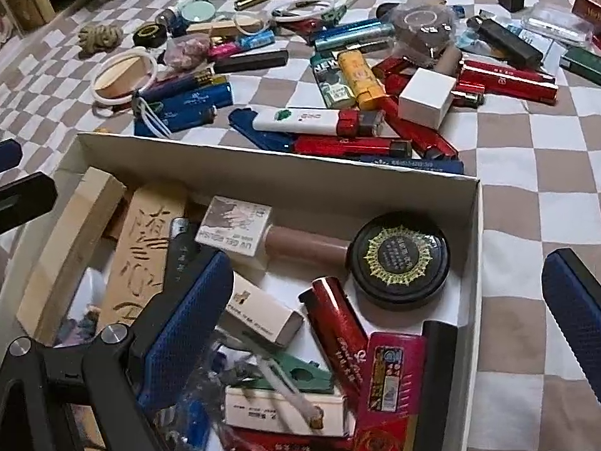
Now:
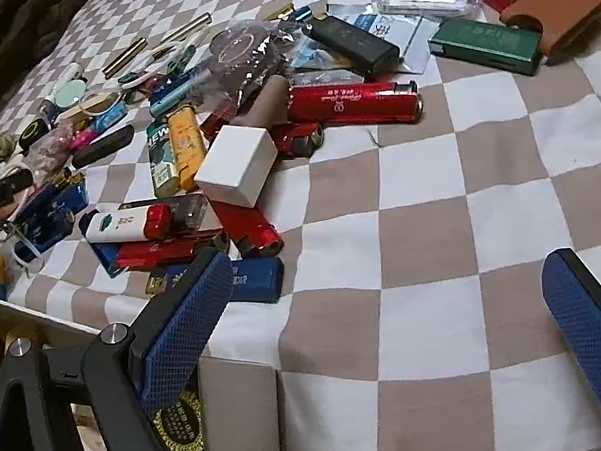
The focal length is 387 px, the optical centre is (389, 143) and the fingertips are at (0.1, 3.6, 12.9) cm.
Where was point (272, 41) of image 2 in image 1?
[452, 22]
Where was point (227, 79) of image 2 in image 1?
[418, 37]
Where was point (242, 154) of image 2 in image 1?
[441, 90]
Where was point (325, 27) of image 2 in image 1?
[489, 25]
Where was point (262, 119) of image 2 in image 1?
[447, 72]
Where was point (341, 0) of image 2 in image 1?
[489, 10]
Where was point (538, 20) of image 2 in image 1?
out of view
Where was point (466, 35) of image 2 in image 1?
[586, 60]
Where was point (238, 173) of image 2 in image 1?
[440, 101]
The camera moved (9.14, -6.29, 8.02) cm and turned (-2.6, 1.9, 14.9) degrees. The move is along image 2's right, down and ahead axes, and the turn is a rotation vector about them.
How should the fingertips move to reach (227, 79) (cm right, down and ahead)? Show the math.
In image 1: (418, 37)
Lens distortion: too large to triangulate
Estimated depth ≈ 23.1 cm
Right of the camera ≈ -10.4 cm
Down from the camera ≈ -4.2 cm
Offset = (right, down, depth) − fingertips = (-10.4, -4.2, 23.1) − (0.1, 3.6, 12.9) = (-10.5, -7.8, 10.2) cm
Between the fingers? no
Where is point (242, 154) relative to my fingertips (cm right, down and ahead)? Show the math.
In image 1: (441, 90)
Lens distortion: small
Corrected for the turn = (441, 90) rotated by (2.6, -1.9, -14.9) degrees = (411, 62)
Shift in x = 411 − 242 = 169 px
Pixels from centre = 411 − 389 = 22 px
Depth = (focal length × move right − pixels from centre × move ahead) / shift = (387 × 9.14 − 22 × 8.02) / 169 = (3537.18 − 176.44) / 169 = 3360.74 / 169 = 19.9 cm
Right of the camera ≈ -8.0 cm
Down from the camera ≈ 0.6 cm
Offset = (right, down, depth) − fingertips = (-8.0, 0.6, 19.9) − (0.1, 3.6, 12.9) = (-8.1, -3.0, 7.0) cm
Between the fingers? no
